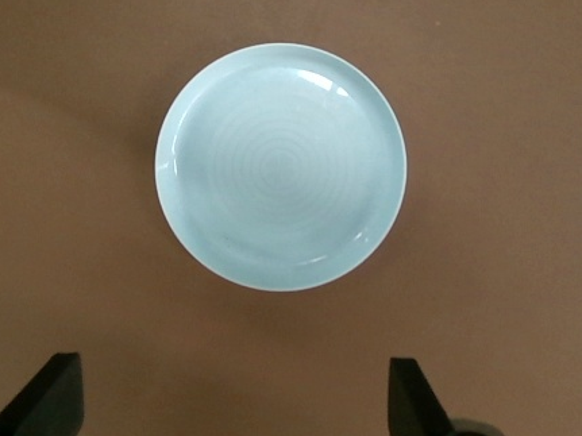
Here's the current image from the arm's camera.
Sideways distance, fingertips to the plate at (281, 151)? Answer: For the plate at (281, 151): 1.8 cm right.
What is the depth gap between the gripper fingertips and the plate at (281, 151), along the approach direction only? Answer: Roughly 23.7 cm.
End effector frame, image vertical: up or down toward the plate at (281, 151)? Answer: Direction: up.
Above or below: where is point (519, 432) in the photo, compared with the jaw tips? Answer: Point (519, 432) appears below the jaw tips in the photo.
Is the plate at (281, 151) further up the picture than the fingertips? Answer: Yes.
